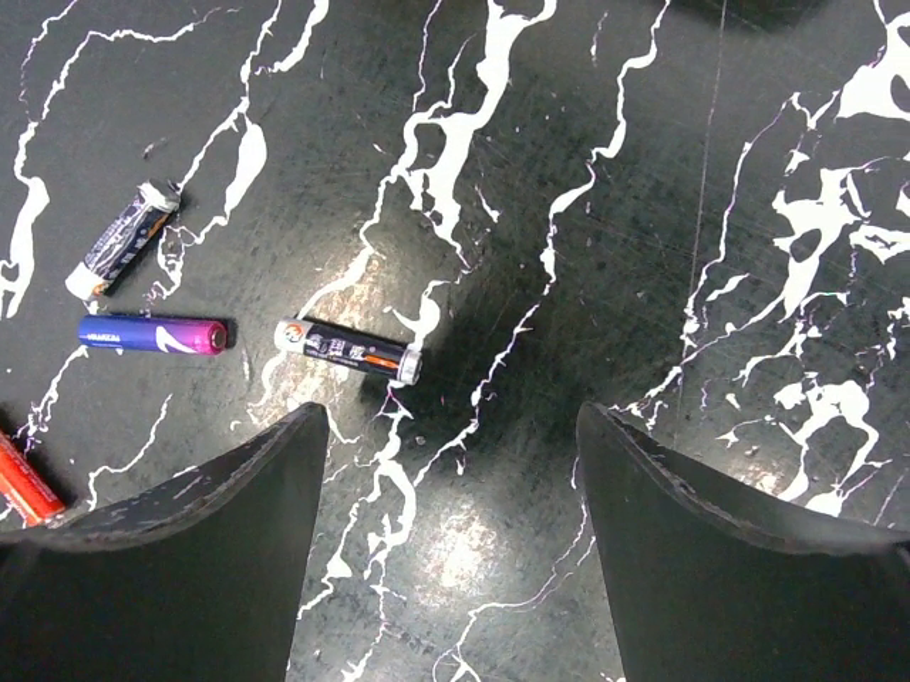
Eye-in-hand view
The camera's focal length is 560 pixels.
<question>Give the along-axis distance from the fingertip plane to the purple battery near column 162, row 334. (Unit: millimeters)</question>
<answer>Approximately 27 millimeters.</answer>
<question>I need to center on the orange-red battery near column 30, row 496. Shift left or right?</question>
<answer>Left.</answer>
<question>Along the line the hand is pointing, how far ahead of the fingertips does the small battery near column 361, row 351 lie in millimeters?</question>
<answer>Approximately 20 millimeters.</answer>
<question>How far should you strafe to line up with the small battery near column 361, row 351 in millimeters?</question>
<answer>Left: 26 millimeters.</answer>
<question>Checking: how far is the orange-red battery near column 30, row 496 from my camera right now in millimeters?</question>
<answer>Approximately 178 millimeters.</answer>
<question>On which side, left or right, of the fingers is the purple battery near column 162, row 334?</question>
<answer>Left.</answer>
